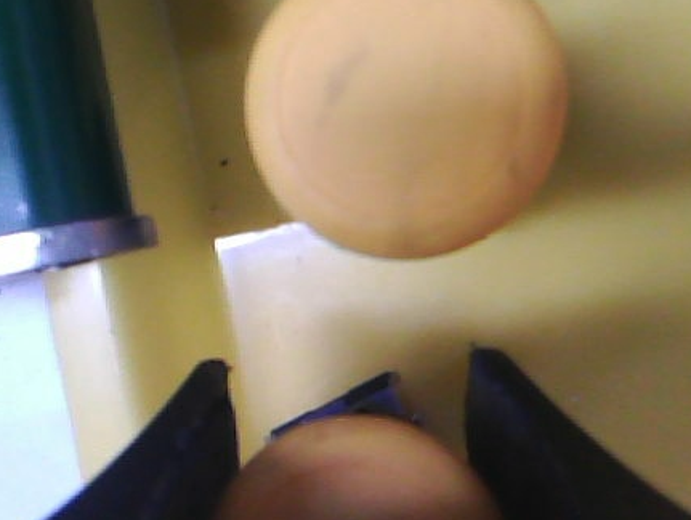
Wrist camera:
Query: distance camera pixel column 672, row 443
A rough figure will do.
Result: 16 centimeters
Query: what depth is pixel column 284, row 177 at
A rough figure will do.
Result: 9 centimeters
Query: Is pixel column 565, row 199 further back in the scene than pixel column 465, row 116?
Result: yes
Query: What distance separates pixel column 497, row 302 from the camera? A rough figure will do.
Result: 17 centimeters
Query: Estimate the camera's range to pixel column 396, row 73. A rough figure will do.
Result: 9 centimeters
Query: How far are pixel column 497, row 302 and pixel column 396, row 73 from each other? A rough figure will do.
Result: 9 centimeters
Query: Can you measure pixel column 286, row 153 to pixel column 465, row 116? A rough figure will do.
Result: 2 centimeters
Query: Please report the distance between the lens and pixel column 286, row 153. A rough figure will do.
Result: 9 centimeters
